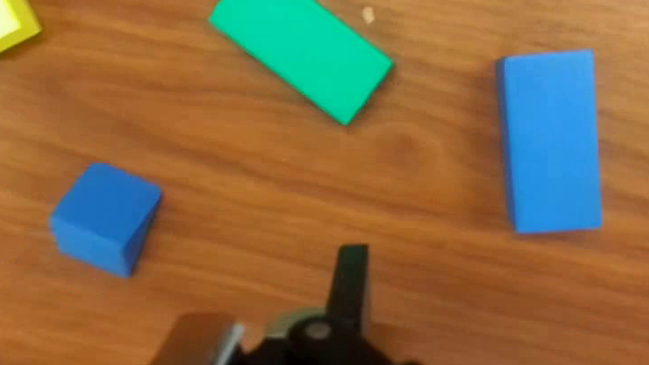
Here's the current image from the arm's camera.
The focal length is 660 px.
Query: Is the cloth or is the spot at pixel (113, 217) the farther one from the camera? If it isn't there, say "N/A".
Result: N/A
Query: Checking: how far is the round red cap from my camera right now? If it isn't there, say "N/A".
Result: N/A
